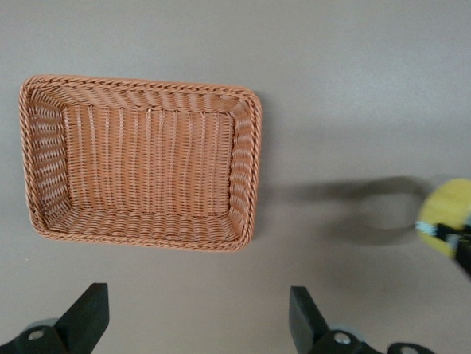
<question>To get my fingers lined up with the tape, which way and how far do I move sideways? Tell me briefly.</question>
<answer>Just about 27.2 centimeters to the right.</answer>
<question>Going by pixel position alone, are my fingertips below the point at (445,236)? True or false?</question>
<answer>True.</answer>
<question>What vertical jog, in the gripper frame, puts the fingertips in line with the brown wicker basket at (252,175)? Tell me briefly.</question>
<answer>The brown wicker basket is 5.3 centimeters up.</answer>
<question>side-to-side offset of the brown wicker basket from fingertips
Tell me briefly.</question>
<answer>My estimate is 5.9 centimeters to the right.</answer>
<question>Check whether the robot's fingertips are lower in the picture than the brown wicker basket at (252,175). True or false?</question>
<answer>True.</answer>
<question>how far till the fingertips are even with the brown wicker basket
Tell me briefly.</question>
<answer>Still 29.5 centimeters.</answer>
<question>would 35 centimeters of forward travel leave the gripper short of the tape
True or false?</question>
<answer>false</answer>
